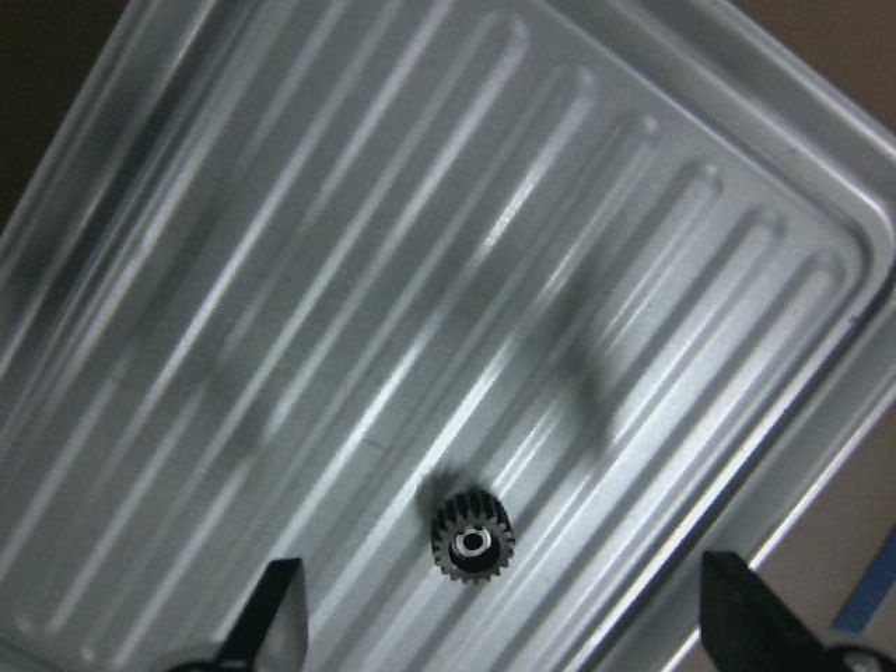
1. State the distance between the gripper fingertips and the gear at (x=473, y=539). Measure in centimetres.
About 1.3 cm.
